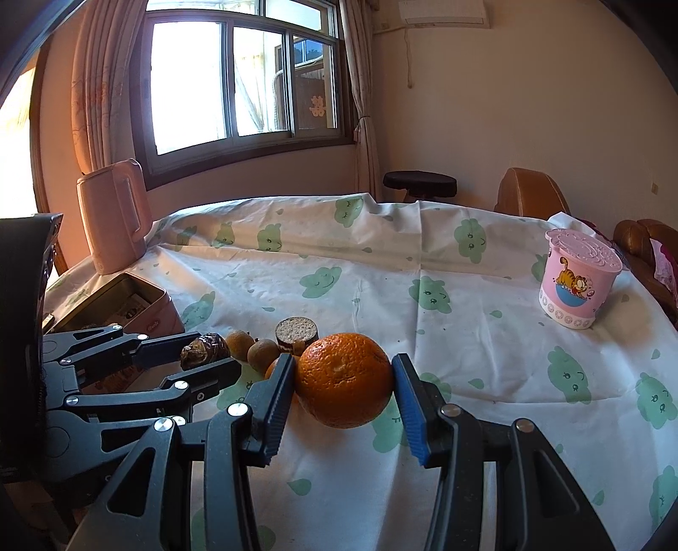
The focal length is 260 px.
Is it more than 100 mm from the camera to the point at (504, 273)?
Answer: yes
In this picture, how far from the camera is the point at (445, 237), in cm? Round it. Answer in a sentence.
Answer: From the viewpoint of this photo, the point at (445, 237) is 31 cm away.
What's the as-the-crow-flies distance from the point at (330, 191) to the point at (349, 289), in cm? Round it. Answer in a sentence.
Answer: The direct distance between the point at (330, 191) and the point at (349, 289) works out to 193 cm.
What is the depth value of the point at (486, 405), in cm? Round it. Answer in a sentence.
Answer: The point at (486, 405) is at a depth of 15 cm.
